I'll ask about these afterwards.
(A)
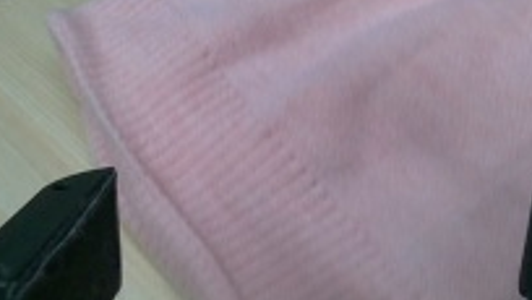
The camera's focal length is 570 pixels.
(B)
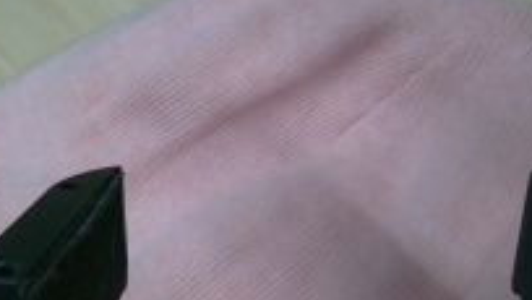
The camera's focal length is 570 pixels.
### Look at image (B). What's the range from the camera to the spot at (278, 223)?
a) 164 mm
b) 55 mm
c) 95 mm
a) 164 mm

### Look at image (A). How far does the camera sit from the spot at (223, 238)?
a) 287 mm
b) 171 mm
b) 171 mm

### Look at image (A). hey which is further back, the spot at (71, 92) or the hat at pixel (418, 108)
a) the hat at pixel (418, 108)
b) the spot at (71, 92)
b) the spot at (71, 92)

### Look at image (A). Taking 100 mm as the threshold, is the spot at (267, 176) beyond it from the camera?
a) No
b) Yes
b) Yes

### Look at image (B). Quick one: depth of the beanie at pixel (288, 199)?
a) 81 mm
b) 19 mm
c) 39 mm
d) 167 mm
d) 167 mm

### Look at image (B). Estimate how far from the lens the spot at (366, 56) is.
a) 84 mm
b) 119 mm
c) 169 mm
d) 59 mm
c) 169 mm

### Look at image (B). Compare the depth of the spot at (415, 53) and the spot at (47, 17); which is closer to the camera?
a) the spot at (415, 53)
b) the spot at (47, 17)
a) the spot at (415, 53)

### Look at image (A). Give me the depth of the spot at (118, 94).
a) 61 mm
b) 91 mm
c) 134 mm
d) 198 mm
d) 198 mm

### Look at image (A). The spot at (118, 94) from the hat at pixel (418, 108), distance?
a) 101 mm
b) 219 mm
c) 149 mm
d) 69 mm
a) 101 mm

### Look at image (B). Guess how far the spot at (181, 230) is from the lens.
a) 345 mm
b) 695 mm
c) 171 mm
c) 171 mm

